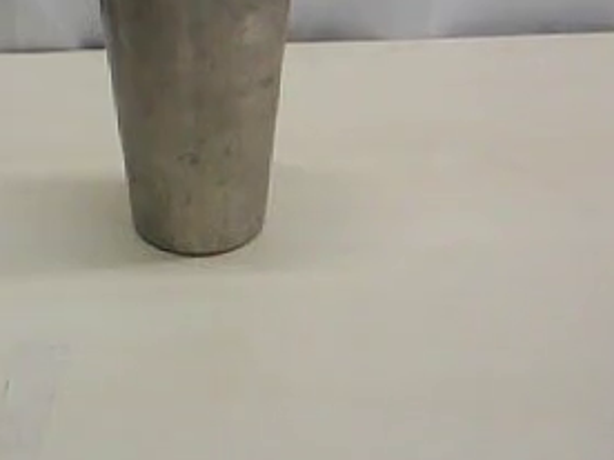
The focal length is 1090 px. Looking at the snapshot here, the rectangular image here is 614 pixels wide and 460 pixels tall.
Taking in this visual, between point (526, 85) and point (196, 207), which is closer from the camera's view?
point (196, 207)

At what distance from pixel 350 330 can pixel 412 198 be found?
4.25 inches

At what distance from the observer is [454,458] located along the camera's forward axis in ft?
1.251

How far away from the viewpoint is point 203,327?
0.439 meters

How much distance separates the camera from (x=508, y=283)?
46.9 cm

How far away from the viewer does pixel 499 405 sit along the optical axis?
0.405m

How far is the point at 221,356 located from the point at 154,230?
0.084 meters

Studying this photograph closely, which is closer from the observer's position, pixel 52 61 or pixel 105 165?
pixel 105 165

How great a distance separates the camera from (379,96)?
2.043 ft

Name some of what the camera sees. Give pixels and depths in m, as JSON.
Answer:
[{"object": "steel cup", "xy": [192, 63], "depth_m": 0.423}]

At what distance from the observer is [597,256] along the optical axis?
48.9cm

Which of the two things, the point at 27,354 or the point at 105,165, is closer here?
the point at 27,354

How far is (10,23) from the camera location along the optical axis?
0.651 m

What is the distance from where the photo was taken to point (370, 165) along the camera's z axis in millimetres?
553

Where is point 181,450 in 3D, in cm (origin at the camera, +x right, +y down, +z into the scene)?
(-4.4, 7.7, 38.0)

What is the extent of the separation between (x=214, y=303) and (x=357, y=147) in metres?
0.152

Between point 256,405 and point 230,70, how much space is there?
0.131 metres

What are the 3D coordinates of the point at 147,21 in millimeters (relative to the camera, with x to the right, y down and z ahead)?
(-61, -80, 414)
